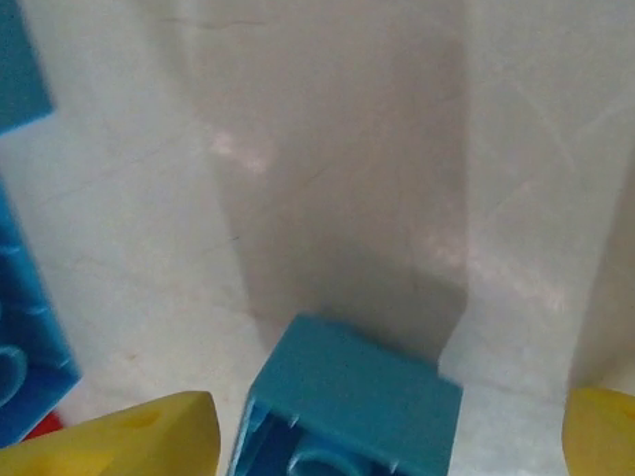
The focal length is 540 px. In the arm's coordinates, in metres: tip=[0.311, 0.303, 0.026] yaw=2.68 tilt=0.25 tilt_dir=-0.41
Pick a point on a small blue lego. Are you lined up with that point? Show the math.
Small blue lego: pixel (346, 425)
Going straight down, the gripper lands at: (389, 417)
Error right in the image ~ -0.005 m
Error up in the image ~ 0.008 m
Image right, in the arm's axes = (cos(yaw), sin(yaw)) = (cos(2.68), sin(2.68)) = (-0.895, 0.445)
Image up, in the arm's axes = (-sin(yaw), cos(yaw)) = (-0.445, -0.895)
Move = error right * image right + error up * image up = -0.005 * (-0.895, 0.445) + 0.008 * (-0.445, -0.895) = (0.001, -0.009) m
Goal = tip + move = (0.311, 0.303) + (0.001, -0.009) = (0.312, 0.294) m
Length of the move = sqrt(0.001**2 + (-0.009)**2) = 0.009 m
Lined up (within 0.02 m)? 0.009 < 0.02, so yes
